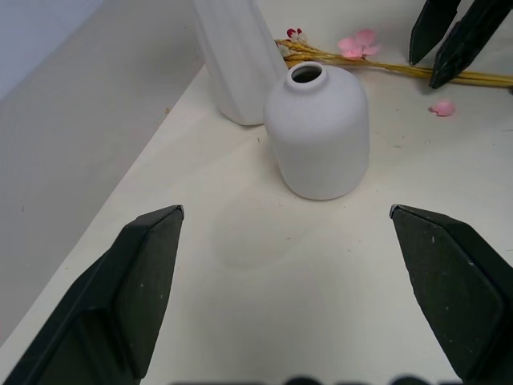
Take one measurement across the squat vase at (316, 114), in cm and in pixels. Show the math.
Physical span ≈ 7.7 cm
Endpoints: (316, 62), (316, 200)
Span in the image = 200 - 62 = 138 px
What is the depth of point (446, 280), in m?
0.07
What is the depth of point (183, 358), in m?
0.15
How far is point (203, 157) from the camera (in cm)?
24.5
